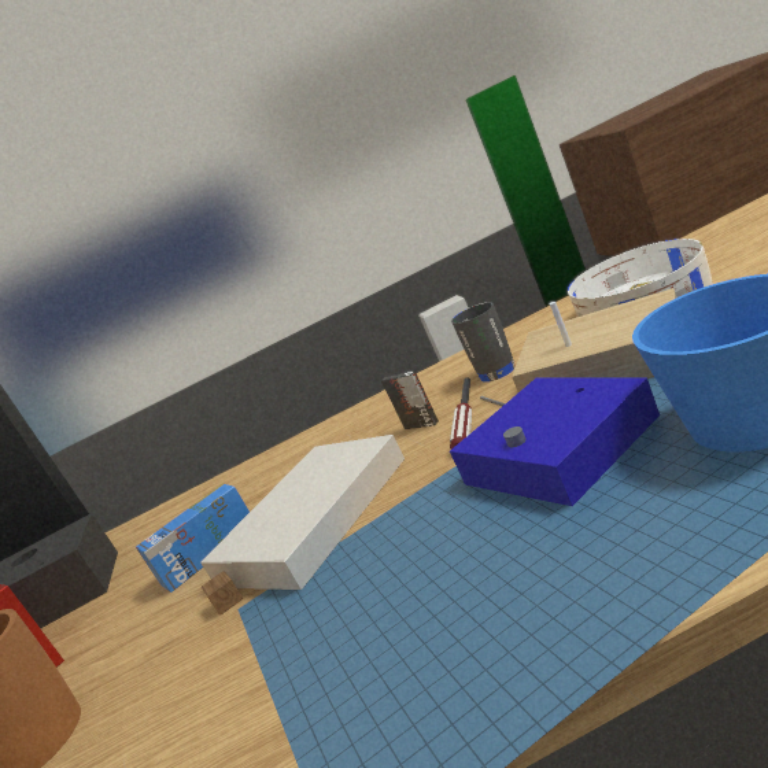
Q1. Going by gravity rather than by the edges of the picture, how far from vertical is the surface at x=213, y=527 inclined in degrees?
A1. 0

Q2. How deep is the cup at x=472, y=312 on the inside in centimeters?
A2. 6.8

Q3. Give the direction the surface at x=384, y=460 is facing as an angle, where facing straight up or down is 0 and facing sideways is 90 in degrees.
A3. 90

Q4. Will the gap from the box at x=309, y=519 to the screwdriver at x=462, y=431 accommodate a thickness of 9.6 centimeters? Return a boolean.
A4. False

